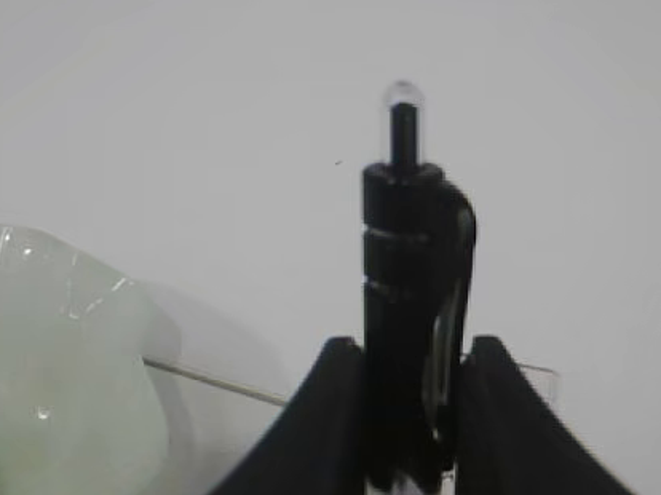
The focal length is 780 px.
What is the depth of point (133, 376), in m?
0.269
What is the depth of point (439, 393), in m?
0.111
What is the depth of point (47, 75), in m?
0.547
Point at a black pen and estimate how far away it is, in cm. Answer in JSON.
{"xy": [409, 277], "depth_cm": 10.5}
